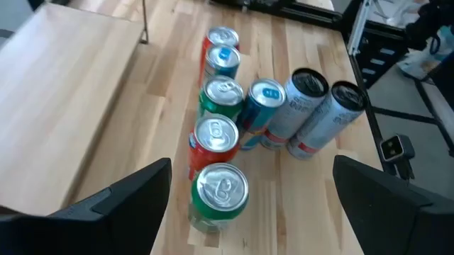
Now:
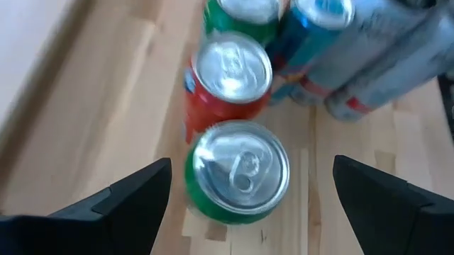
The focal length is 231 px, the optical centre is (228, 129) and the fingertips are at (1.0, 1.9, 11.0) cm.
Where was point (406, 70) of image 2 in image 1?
[325, 126]
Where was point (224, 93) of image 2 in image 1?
[212, 147]
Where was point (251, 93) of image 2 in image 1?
[227, 146]
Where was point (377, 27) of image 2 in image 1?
[299, 104]
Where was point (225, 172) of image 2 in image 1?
[212, 189]
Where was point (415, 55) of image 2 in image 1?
[326, 117]
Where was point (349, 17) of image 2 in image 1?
[283, 98]
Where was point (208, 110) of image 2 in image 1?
[203, 157]
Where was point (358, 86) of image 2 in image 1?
[302, 136]
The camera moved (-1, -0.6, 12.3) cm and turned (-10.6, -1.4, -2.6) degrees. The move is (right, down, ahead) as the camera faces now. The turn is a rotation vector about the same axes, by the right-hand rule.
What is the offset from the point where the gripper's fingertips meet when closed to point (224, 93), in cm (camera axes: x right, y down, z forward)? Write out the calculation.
Match in image 1: (212, 147)
Lens distortion: small
Without the rotation = (212, 147) rotated by (10.6, 1.4, 2.6) degrees = (218, 104)
Shift in y = 104 - 93 = 11 px
Pixels from centre = 104 - 129 = -25 px
Depth = (focal length * move down - pixels from centre * move ahead) / shift = (231 * (-0.6) - (-25) * 12.3) / 11 = (-138.6 - (-307.5)) / 11 = 168.9 / 11 = 15.4 cm
Right of the camera = (x - centre x) * depth / focal length = (224 - 228) * 15.4 / 231 = -0.3 cm
Down from the camera = (y - centre y) * depth / focal length = (93 - 129) * 15.4 / 231 = -2.4 cm
Offset = (right, down, depth) - fingertips = (-0.3, -2.4, 15.4) - (1.0, 1.9, 11.0) = (-1.3, -4.3, 4.4) cm
Would closing now pinch that exact spot? no
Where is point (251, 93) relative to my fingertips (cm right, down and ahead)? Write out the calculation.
Match in image 1: (227, 146)
Lens distortion: small, but there's too little parallax to triangulate reliably
Depth ~ 14.9 cm
Right of the camera = (x - centre x) * depth / focal length = (251 - 228) * 14.9 / 231 = 1.5 cm
Down from the camera = (y - centre y) * depth / focal length = (93 - 129) * 14.9 / 231 = -2.3 cm
Offset = (right, down, depth) - fingertips = (1.5, -2.3, 14.9) - (1.0, 1.9, 11.0) = (0.5, -4.2, 3.9) cm
Would closing now pinch that exact spot? no
